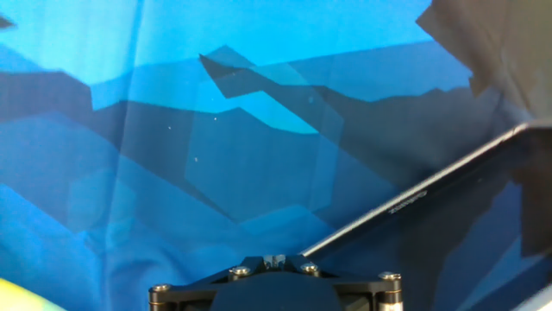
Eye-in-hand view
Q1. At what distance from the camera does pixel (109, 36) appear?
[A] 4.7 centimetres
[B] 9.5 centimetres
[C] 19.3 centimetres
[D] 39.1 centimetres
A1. D

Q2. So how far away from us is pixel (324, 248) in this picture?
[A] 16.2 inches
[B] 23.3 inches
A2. A

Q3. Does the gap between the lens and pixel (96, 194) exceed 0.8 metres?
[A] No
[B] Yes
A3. A

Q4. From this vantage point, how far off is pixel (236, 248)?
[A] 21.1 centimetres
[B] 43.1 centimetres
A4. B

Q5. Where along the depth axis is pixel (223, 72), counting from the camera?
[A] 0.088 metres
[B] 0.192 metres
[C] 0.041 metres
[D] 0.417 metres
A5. D

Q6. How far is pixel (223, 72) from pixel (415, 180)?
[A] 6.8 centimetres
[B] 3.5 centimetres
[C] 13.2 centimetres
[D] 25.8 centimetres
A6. D

